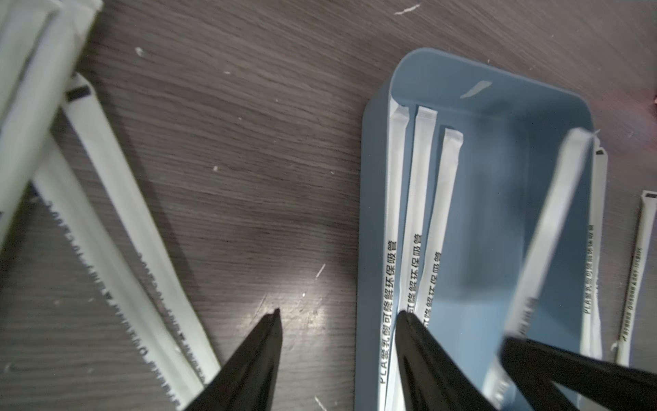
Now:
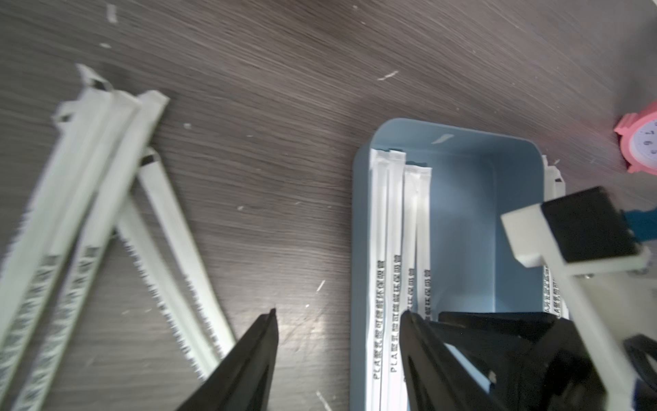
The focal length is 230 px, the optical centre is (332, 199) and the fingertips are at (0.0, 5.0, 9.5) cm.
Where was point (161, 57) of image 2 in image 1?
out of view
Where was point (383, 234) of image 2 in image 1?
[400, 209]
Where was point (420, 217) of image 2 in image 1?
[445, 190]
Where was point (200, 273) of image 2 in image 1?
[160, 251]
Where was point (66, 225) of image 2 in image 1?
out of view
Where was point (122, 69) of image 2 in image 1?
out of view
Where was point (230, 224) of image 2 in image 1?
[202, 189]
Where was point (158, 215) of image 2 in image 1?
[97, 171]
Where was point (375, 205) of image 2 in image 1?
[390, 173]
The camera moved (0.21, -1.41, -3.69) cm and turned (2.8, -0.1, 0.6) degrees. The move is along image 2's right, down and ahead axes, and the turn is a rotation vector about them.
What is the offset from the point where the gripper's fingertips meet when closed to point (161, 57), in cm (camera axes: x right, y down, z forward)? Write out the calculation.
Match in image 1: out of view, so can't triangulate
Estimated depth ≈ 14.1 cm
Right of the camera ≈ -10.5 cm
Down from the camera ≈ -8.2 cm
Offset = (right, down, depth) − fingertips = (-10.5, -8.2, 14.1) − (0.0, 5.0, 9.5) = (-10.5, -13.2, 4.6) cm
Between the fingers? no
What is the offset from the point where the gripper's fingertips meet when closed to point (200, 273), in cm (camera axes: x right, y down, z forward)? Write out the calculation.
Match in image 1: (160, 251)
Lens distortion: small
Corrected for the turn = (160, 251) rotated by (-2.8, 0.1, -0.6) degrees = (159, 265)
Parallax in x = 159 − 200 = -41 px
Pixels from centre = 159 − 332 = -173 px
Depth = (focal length × move right − pixels from centre × move ahead) ÷ parallax = (230 × 0.21 − (-173) × (-3.69)) ÷ (-41) = (48.3 − 638.37) ÷ (-41) = -590.07 ÷ (-41) = 14.4 cm
Right of the camera ≈ -8.3 cm
Down from the camera ≈ 4.3 cm
Offset = (right, down, depth) − fingertips = (-8.3, 4.3, 14.4) − (0.0, 5.0, 9.5) = (-8.3, -0.7, 4.9) cm
Between the fingers? no
